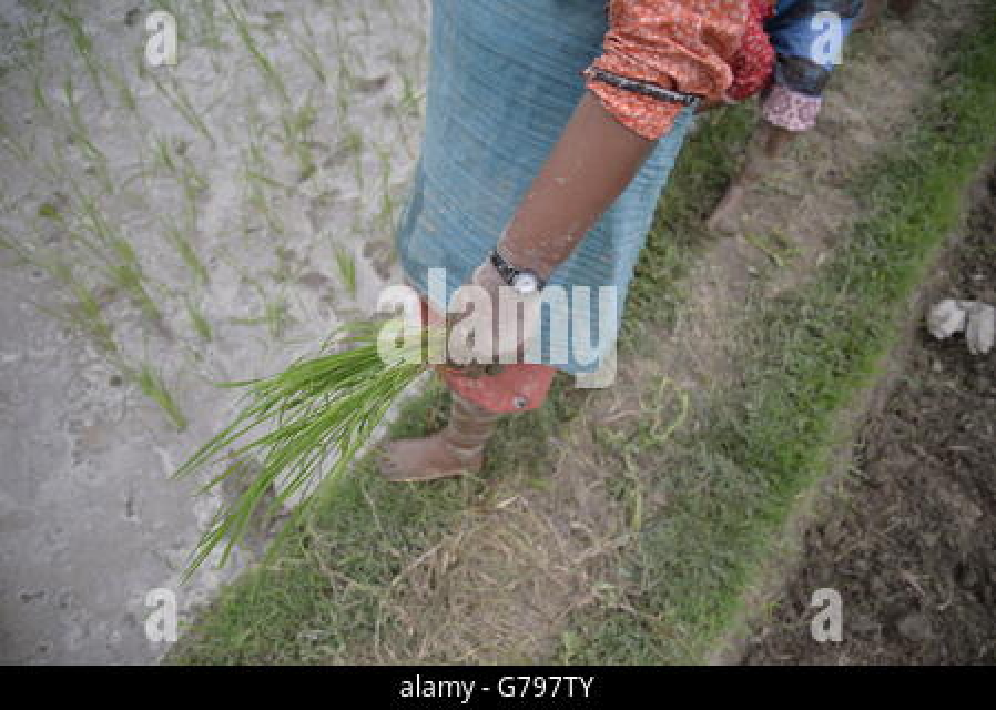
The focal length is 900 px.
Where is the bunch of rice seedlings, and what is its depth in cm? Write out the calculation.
Location: (305, 427)
Opposite edges: (187, 569), (438, 329)
Size in pixels = sqrt((438 - 187)^2 + (569 - 329)^2) = 347 px
True size ≈ 32.0 cm
Depth = focal length * true size / size in pixels = 900 * 32.0 / 347 = 83.0 cm
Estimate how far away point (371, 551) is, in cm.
111.7
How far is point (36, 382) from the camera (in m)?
1.152
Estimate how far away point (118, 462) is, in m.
1.124
